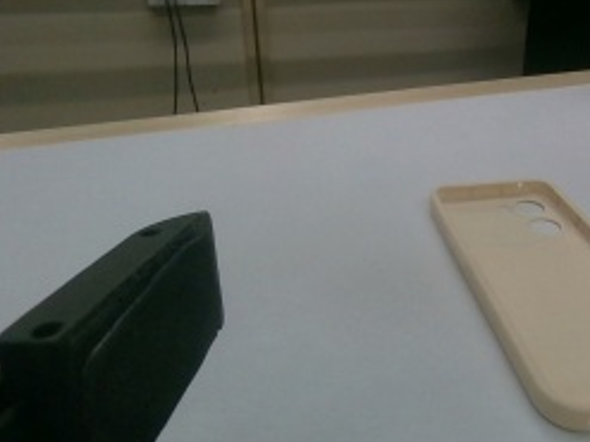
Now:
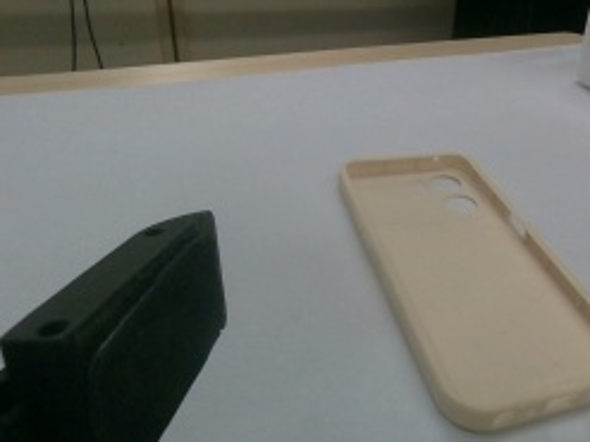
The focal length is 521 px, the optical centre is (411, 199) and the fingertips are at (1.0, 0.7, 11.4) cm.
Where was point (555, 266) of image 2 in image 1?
out of view
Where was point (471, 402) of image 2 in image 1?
[567, 402]
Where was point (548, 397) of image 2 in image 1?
out of view
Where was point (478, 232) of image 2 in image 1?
[564, 252]
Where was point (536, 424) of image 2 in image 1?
out of view
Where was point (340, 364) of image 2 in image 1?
[439, 367]
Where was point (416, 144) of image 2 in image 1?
[500, 172]
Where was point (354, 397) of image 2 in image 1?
[454, 396]
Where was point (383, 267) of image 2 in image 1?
[476, 282]
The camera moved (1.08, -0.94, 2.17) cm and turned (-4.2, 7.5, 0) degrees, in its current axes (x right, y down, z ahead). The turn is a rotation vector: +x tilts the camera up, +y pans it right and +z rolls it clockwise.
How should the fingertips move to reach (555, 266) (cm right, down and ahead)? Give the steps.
Same point in image 1: out of view, so can't triangulate
Estimated depth ≈ 24.1 cm
Right of the camera = (x - centre x) · depth / focal length = (555 - 411) · 24.1 / 521 = 6.7 cm
Down from the camera = (y - centre y) · depth / focal length = (266 - 199) · 24.1 / 521 = 3.1 cm
From the fingertips = (right, down, depth) - fingertips = (6.7, 3.1, 24.1) - (1.0, 0.7, 11.4) = (5.7, 2.4, 12.7) cm
Between the fingers? no
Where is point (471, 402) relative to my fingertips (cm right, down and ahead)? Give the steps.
Same point in image 1: (567, 402)
Lens distortion: small
Without the rotation = (567, 402) rotated by (4.2, -7.5, 0) degrees = (492, 354)
Disparity in y = 354 - 402 = -48 px
Pixels from centre = 354 - 199 = 155 px
Depth = (focal length · move down - pixels from centre · move ahead) / disparity = (521 · (-0.94) - 155 · 2.17) / (-48) = (-489.74 - 336.35) / (-48) = -826.09 / (-48) = 17.2 cm
Right of the camera = (x - centre x) · depth / focal length = (471 - 411) · 17.2 / 521 = 2.0 cm
Down from the camera = (y - centre y) · depth / focal length = (402 - 199) · 17.2 / 521 = 6.7 cm
From the fingertips = (right, down, depth) - fingertips = (2.0, 6.7, 17.2) - (1.0, 0.7, 11.4) = (1.0, 6.0, 5.8) cm
Between the fingers? no
